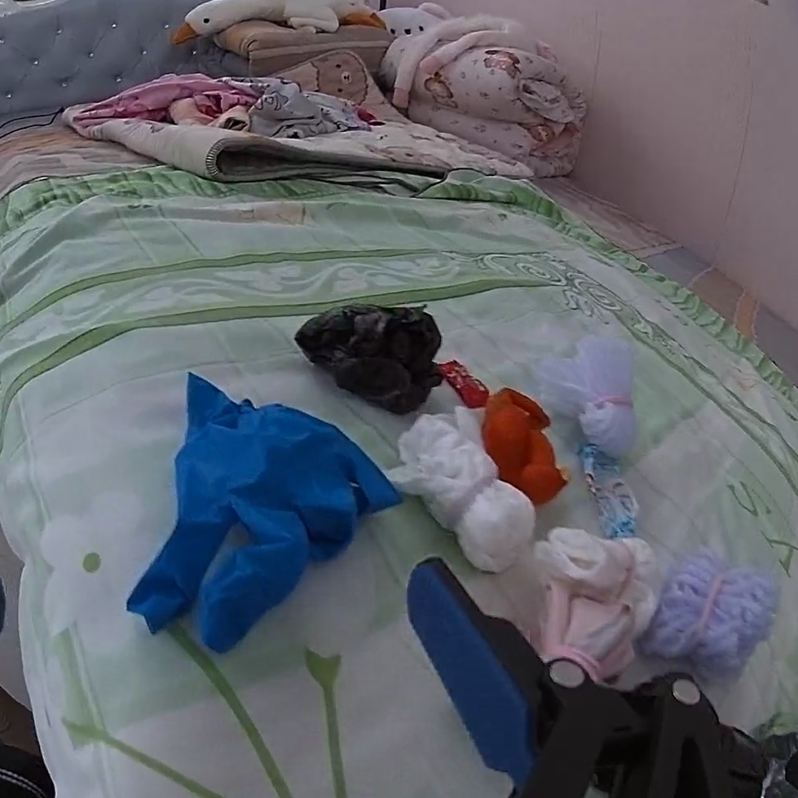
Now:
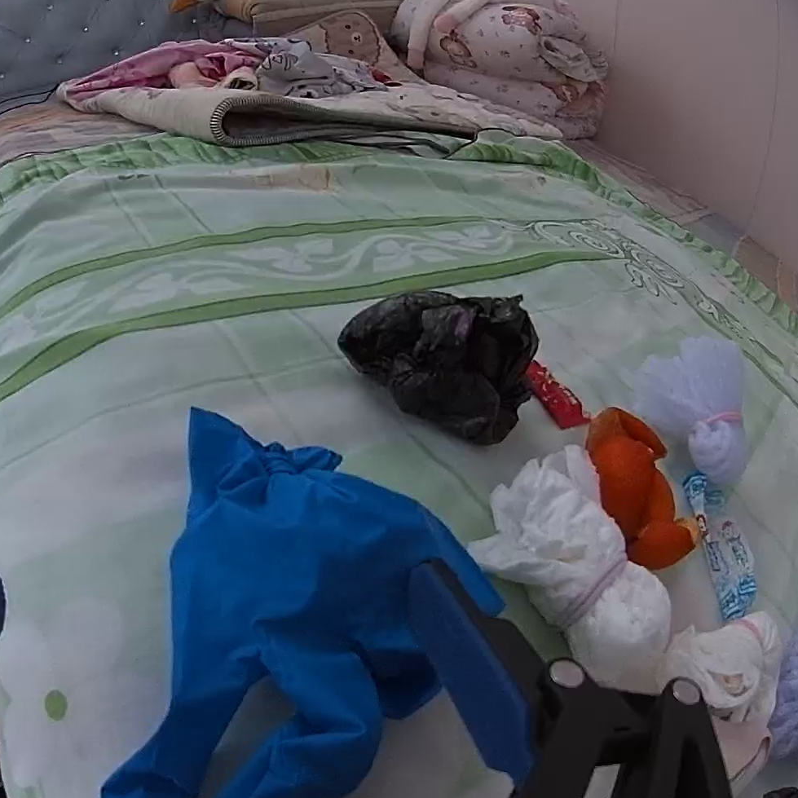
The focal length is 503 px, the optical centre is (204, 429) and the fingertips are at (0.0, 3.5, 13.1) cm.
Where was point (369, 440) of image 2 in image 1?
[313, 406]
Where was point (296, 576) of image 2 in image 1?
[253, 461]
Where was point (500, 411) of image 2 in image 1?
[410, 386]
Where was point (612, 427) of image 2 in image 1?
[503, 401]
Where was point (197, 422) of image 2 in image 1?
[193, 382]
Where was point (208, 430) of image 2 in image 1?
[200, 386]
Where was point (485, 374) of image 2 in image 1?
[399, 359]
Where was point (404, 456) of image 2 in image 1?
[339, 417]
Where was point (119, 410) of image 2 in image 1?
[135, 379]
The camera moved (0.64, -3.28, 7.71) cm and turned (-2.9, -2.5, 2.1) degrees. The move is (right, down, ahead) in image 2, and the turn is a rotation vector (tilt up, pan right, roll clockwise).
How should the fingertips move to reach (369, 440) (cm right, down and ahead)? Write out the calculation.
In image 1: (313, 406)
Lens distortion: small
Corrected for the turn = (313, 406) rotated by (2.9, 2.5, -2.1) degrees = (335, 376)
Parallax in y = 376 − 440 = -64 px
Pixels from centre = 376 − 429 = -53 px
Depth = (focal length × move down − pixels from centre × move ahead) / parallax = (503 × (-3.28) − (-53) × 7.71) / (-64) = (-1649.84 − (-408.63)) / (-64) = -1241.21 / (-64) = 19.4 cm
Right of the camera ≈ 6.6 cm
Down from the camera ≈ 0.4 cm
From the fingertips = (right, down, depth) − fingertips = (6.6, 0.4, 19.4) − (0.0, 3.5, 13.1) = (6.6, -3.1, 6.3) cm
Would closing now pinch that exact spot? no
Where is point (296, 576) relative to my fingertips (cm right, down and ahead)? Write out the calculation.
In image 1: (253, 461)
Lens distortion: small
Corrected for the turn = (253, 461) rotated by (2.9, 2.5, -2.1) degrees = (276, 433)
Parallax in y = 433 − 576 = -143 px
Pixels from centre = 433 − 429 = 4 px
Depth = (focal length × move down − pixels from centre × move ahead) / parallax = (503 × (-3.28) − 4 × 7.71) / (-143) = (-1649.84 − 30.84) / (-143) = -1680.68 / (-143) = 11.8 cm
Right of the camera ≈ 2.2 cm
Down from the camera ≈ 3.6 cm
From the fingertips = (right, down, depth) − fingertips = (2.2, 3.6, 11.8) − (0.0, 3.5, 13.1) = (2.2, 0.1, -1.3) cm
Would closing now pinch that exact spot? maybe
